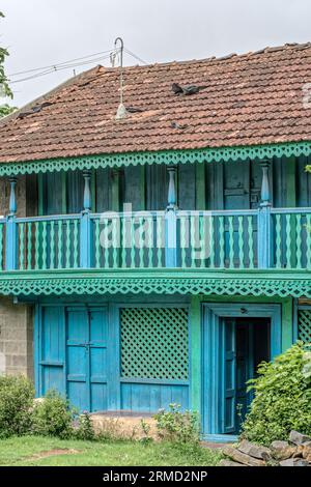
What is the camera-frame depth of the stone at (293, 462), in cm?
1411.3
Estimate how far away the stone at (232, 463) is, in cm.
1444.5
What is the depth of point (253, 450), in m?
14.39
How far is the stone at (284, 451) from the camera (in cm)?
1442.2
